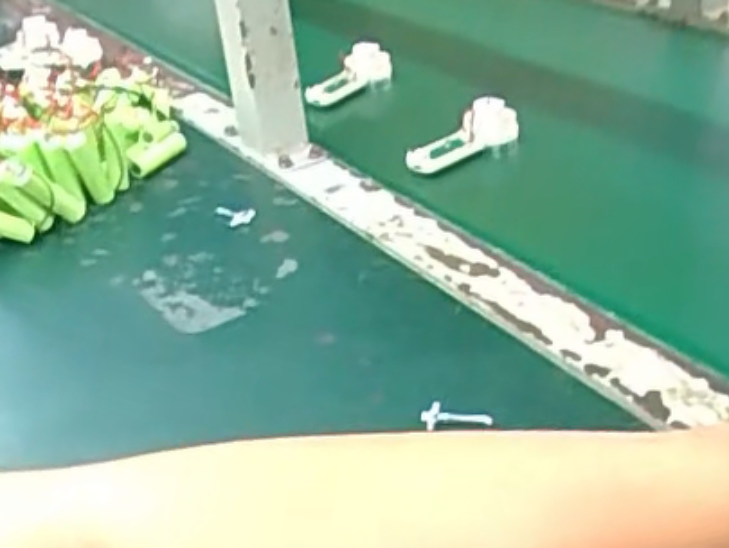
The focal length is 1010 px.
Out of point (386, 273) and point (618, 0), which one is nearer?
point (386, 273)

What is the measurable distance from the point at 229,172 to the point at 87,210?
0.326 feet

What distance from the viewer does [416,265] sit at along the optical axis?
57.1 centimetres

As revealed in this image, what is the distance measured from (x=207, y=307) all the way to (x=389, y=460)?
0.23m

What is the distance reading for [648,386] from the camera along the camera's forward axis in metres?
0.45

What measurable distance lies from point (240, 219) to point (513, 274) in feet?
0.61

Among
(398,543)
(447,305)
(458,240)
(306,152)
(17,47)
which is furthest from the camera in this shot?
(17,47)

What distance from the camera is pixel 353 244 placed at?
0.59 metres

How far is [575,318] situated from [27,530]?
294 mm

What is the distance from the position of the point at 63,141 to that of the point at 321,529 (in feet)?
1.36

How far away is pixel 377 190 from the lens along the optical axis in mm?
662

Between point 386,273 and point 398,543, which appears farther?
point 386,273

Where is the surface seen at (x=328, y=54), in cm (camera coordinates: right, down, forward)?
(-3.9, -23.6, 109.2)

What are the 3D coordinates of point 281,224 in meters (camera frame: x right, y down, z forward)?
(-0.051, -0.031, 0.632)

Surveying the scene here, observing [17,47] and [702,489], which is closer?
[702,489]

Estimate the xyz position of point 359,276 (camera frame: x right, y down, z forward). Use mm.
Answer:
(-3, 1, 562)

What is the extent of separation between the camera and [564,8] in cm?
110.0

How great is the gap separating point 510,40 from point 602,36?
9.8 centimetres

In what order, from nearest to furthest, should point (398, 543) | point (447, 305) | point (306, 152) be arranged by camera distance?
point (398, 543) → point (447, 305) → point (306, 152)

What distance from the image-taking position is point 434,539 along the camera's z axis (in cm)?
31.8

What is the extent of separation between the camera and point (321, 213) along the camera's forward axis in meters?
0.64

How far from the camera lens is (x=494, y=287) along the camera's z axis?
54.8cm

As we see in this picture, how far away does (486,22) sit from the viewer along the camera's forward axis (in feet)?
3.64
